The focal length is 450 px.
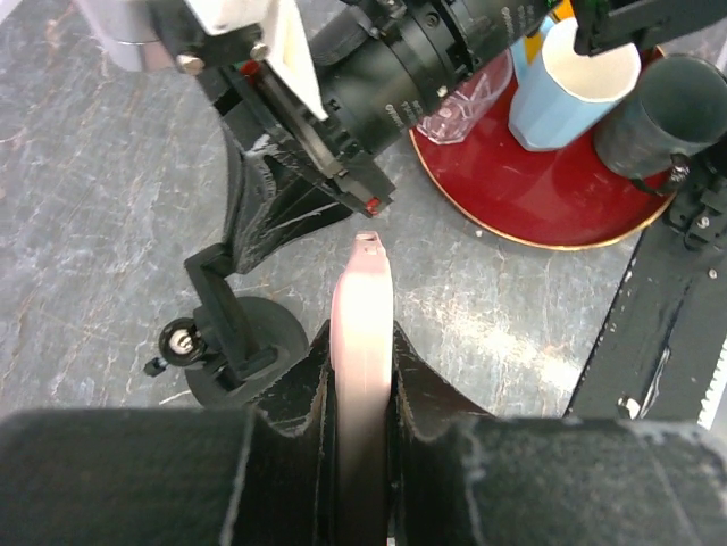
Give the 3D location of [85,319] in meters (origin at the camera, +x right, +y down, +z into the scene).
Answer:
(-0.265, 0.042, 0.412)

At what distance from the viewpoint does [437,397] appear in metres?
0.084

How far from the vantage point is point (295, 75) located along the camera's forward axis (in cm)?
15.2

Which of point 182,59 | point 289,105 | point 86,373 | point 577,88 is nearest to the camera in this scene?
point 182,59

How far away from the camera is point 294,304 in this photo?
0.426 m

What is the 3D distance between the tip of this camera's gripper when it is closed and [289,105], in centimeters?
8.5

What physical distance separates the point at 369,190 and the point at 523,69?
1.018 ft

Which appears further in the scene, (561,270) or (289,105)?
(561,270)

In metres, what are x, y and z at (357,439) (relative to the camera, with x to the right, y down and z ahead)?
(-0.003, 0.034, 0.092)

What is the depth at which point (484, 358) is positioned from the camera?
42.6 centimetres

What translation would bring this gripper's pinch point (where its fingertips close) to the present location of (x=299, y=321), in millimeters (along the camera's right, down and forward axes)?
(-65, 26, 274)

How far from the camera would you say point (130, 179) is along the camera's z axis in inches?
17.43

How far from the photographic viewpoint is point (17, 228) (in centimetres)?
42.6

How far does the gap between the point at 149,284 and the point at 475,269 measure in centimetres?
31.6

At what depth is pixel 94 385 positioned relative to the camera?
40.0 centimetres

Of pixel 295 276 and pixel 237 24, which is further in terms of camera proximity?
pixel 295 276

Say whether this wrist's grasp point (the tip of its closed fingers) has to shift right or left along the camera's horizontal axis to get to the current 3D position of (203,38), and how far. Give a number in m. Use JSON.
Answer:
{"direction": "left", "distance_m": 0.042}

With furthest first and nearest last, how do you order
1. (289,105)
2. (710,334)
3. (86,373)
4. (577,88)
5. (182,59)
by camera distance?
1. (710,334)
2. (86,373)
3. (577,88)
4. (289,105)
5. (182,59)

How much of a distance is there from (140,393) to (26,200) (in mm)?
223

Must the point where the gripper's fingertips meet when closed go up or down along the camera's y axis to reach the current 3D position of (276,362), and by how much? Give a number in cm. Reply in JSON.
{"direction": "down", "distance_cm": 2.7}

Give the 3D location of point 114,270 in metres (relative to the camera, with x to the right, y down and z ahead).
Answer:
(-0.245, -0.004, 0.423)

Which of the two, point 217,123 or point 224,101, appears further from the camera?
point 217,123

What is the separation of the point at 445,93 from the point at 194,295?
0.319 m

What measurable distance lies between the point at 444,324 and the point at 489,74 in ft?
0.801

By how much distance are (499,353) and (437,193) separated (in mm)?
170

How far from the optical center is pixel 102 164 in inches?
17.49

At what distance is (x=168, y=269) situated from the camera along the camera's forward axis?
42.6 cm
